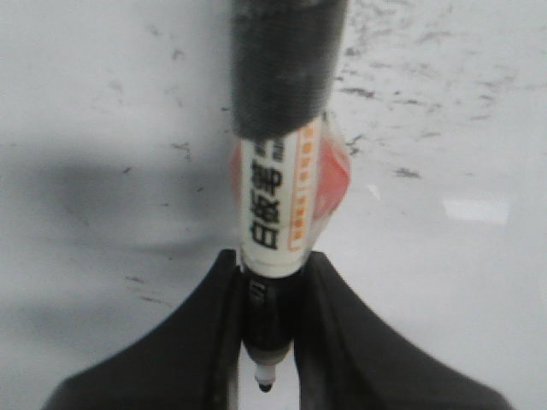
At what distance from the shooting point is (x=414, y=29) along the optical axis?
0.101m

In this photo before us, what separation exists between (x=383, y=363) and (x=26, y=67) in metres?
0.114

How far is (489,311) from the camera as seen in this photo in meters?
0.164

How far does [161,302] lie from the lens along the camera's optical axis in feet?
0.561

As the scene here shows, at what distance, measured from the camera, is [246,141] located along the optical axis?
7.9cm

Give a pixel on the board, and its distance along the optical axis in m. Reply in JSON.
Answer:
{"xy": [444, 283], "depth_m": 0.155}

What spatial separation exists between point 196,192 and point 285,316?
5.1cm

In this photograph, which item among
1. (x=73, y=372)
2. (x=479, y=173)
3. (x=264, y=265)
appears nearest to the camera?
(x=264, y=265)

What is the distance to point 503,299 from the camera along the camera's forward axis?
0.158m

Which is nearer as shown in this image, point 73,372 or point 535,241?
point 535,241

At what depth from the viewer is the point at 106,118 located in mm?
122

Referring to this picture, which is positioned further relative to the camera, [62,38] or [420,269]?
[420,269]

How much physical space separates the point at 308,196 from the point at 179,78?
0.053 m

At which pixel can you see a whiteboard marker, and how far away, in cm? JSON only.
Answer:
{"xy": [278, 196], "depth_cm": 8.2}

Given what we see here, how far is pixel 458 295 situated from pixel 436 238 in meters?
0.033

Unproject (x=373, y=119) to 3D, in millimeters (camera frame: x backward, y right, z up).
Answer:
(-116, 27, 18)

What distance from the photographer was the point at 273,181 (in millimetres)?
80

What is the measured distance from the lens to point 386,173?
127 mm

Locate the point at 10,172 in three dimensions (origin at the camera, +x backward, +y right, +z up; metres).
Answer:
(-0.136, -0.085, 0.004)
